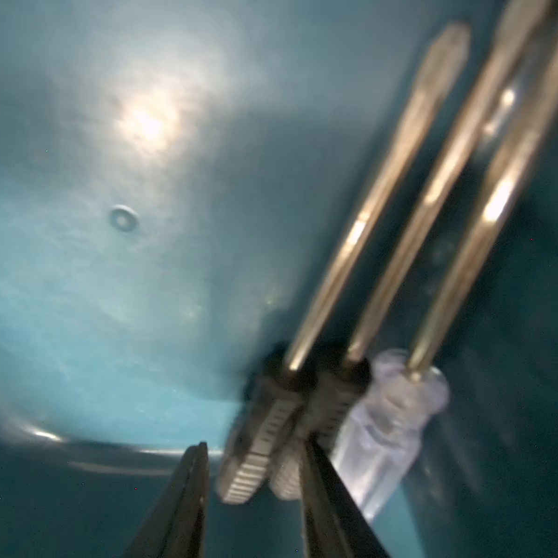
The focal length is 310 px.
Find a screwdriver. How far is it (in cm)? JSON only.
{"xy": [260, 411], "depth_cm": 9.8}
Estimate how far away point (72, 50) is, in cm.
5.6
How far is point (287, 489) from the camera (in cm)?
11.7
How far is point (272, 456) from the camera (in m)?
0.108
